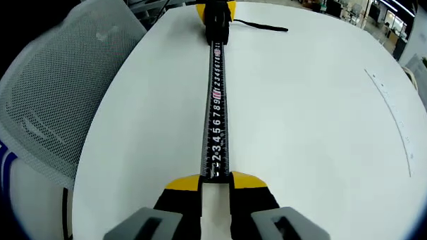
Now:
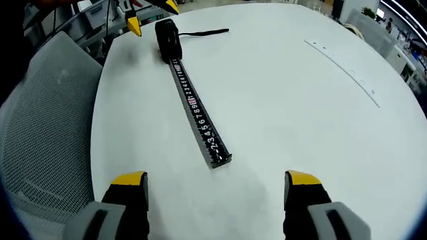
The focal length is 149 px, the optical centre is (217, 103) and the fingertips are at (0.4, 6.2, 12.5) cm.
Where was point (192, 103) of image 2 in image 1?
[215, 97]
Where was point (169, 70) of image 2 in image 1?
[208, 53]
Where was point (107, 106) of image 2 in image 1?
[133, 71]
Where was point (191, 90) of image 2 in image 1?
[221, 82]
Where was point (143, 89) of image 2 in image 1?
[174, 64]
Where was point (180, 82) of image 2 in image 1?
[213, 69]
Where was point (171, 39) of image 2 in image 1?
[219, 19]
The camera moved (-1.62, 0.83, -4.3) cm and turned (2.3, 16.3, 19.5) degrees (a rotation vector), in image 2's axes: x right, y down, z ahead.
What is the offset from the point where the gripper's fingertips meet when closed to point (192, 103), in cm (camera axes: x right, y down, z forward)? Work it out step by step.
In image 1: (215, 97)
Lens distortion: small
Without the rotation = (215, 97) rotated by (-2.3, -16.3, -19.5) degrees = (171, 111)
Parallax in x = 171 - 192 = -21 px
Pixels from centre = 171 - 217 = -46 px
Depth = (focal length * move right - pixels from centre * move ahead) / parallax = (149 * (-1.62) - (-46) * (-4.3)) / (-21) = (-241.38 - 197.8) / (-21) = -439.18 / (-21) = 20.9 cm
Right of the camera = (x - centre x) * depth / focal length = (192 - 217) * 20.9 / 149 = -3.5 cm
Down from the camera = (y - centre y) * depth / focal length = (103 - 103) * 20.9 / 149 = 0.0 cm
From the fingertips = (right, down, depth) - fingertips = (-3.5, 0.0, 20.9) - (0.4, 6.2, 12.5) = (-3.9, -6.2, 8.4) cm
Would the fingertips close on that exact spot? no
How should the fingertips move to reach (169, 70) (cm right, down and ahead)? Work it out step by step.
In image 1: (208, 53)
Lens distortion: too large to triangulate
Depth by eye ~ 28.4 cm
Right of the camera ~ -9.7 cm
Down from the camera ~ -6.7 cm
From the fingertips = (right, down, depth) - fingertips = (-9.7, -6.7, 28.4) - (0.4, 6.2, 12.5) = (-10.1, -12.9, 15.9) cm
Would the fingertips close on that exact spot? no
